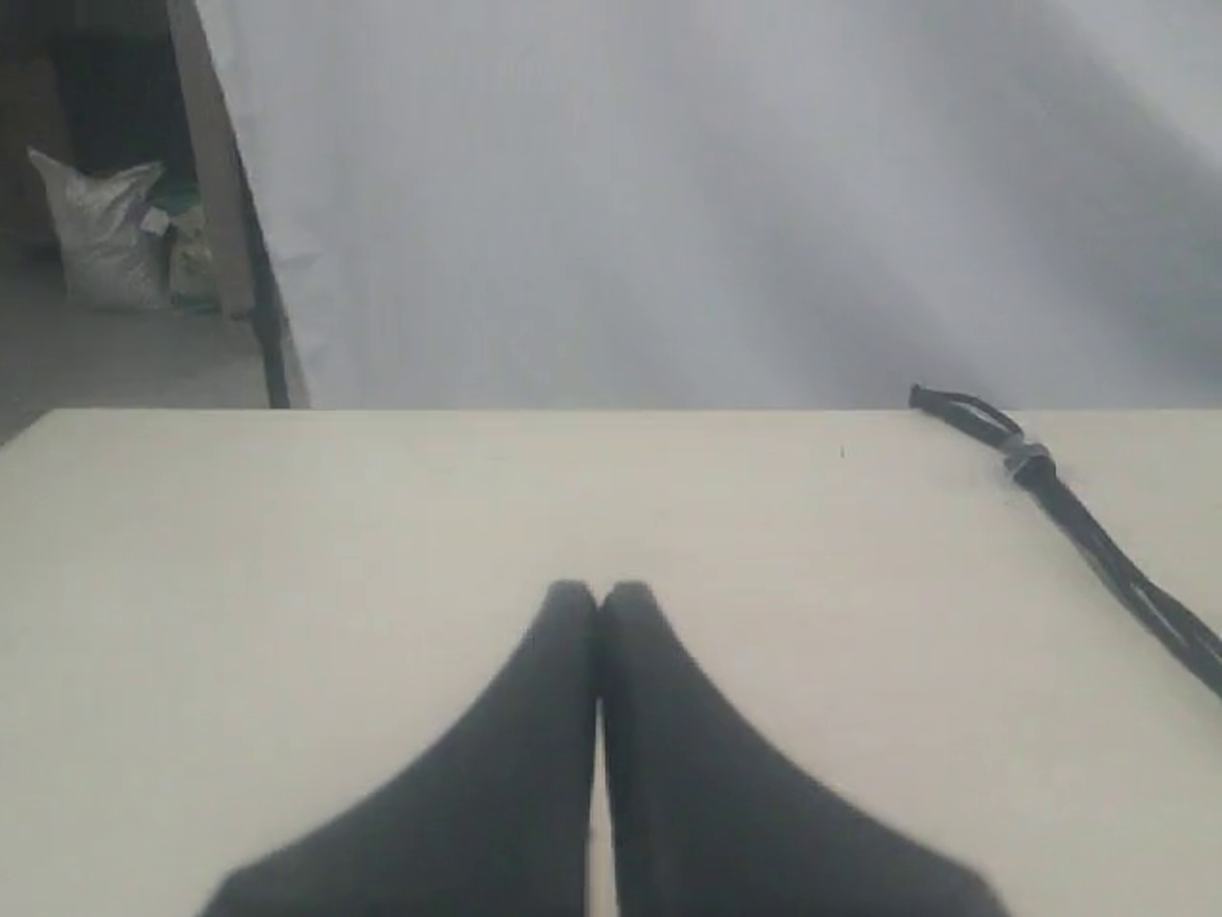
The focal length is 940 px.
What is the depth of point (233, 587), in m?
0.51
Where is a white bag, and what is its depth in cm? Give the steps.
Location: (111, 266)
Edge pixels: (96, 177), (101, 309)
Size in the image = sqrt((101 - 96)^2 + (309 - 177)^2) = 132 px
Actual size: about 27.4 cm
Depth = focal length * actual size / size in the image = 940 * 27.4 / 132 = 195.1 cm
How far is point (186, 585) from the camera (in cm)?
50.7
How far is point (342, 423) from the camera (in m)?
0.70
